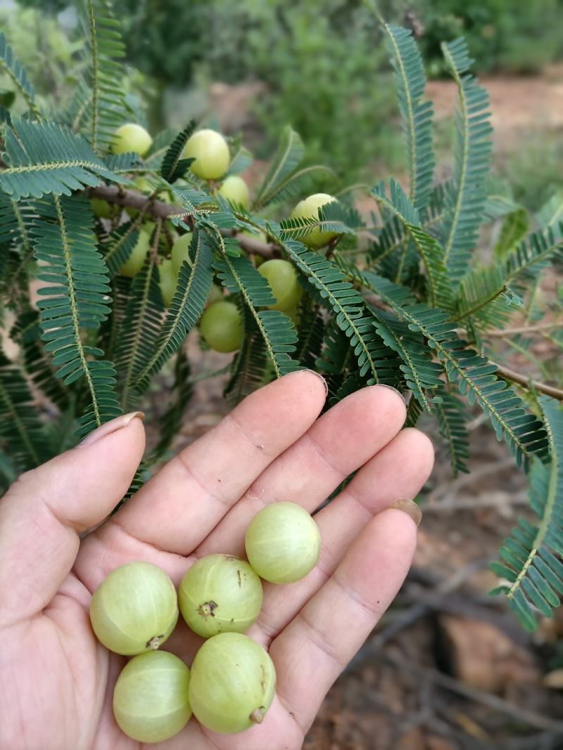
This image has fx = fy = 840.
Input: Determine whether the green gooseberry fruit at (231, 683) is located at a distance greater than 34 centimeters from the camera. (yes/no)
Output: No.
Input: Determine whether pixel (344, 366) is located at a distance greater than 15 centimeters from the camera. (yes/no)
Output: Yes.
Input: Determine whether pixel (255, 293) is located at a distance greater than 55 centimeters from the camera. (yes/no)
Output: No.
Input: Determine whether pixel (424, 119) is located at a distance greater than 50 centimeters from the camera. (yes/no)
Output: No.
Input: Determine whether pixel (241, 429) is located at a distance greater than 63 centimeters from the camera. (yes/no)
Output: No.
